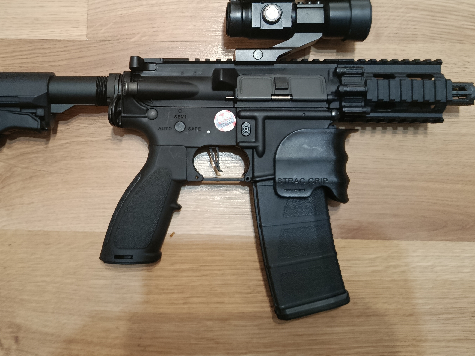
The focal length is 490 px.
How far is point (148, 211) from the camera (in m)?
0.43
